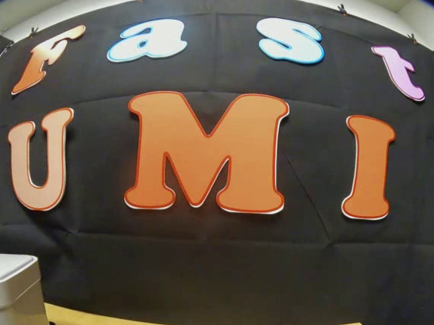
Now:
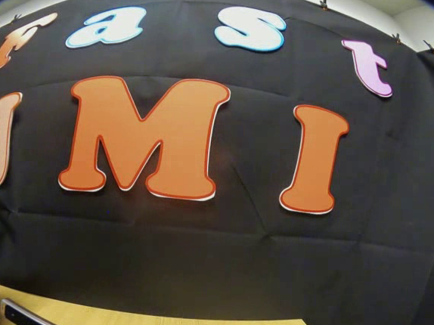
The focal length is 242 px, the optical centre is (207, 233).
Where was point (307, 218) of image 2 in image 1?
[366, 224]
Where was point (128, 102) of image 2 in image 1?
[191, 118]
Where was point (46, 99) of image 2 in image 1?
[100, 115]
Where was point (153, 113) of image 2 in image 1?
[218, 129]
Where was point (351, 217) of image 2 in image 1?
[404, 220]
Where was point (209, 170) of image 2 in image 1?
[276, 183]
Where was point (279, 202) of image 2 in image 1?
[341, 210]
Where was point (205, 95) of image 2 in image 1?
[265, 110]
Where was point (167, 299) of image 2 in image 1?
[237, 312]
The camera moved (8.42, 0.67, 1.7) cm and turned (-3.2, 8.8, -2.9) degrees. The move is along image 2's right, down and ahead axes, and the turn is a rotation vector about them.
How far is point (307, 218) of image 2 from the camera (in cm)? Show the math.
Same point in image 1: (366, 224)
Lens distortion: too large to triangulate
Depth ≈ 62.7 cm
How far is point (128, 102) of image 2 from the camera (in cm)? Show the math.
Same point in image 1: (191, 118)
Lens distortion: too large to triangulate
Depth ≈ 47.7 cm
